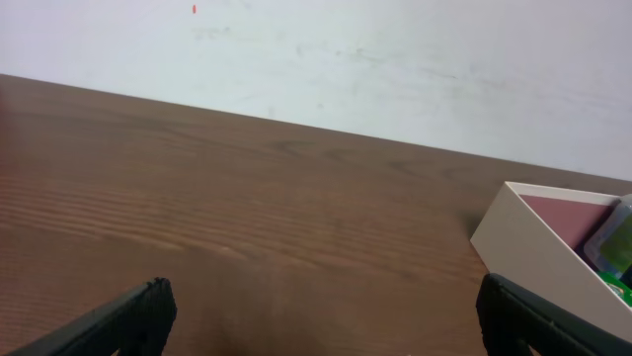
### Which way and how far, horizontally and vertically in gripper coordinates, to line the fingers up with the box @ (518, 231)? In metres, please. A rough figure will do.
0.20 metres to the right / 0.12 metres down.

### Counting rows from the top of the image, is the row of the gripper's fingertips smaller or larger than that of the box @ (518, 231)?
Larger.

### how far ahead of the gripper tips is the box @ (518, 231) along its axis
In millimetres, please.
196 millimetres.

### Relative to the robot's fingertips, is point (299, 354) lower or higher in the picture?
Lower.

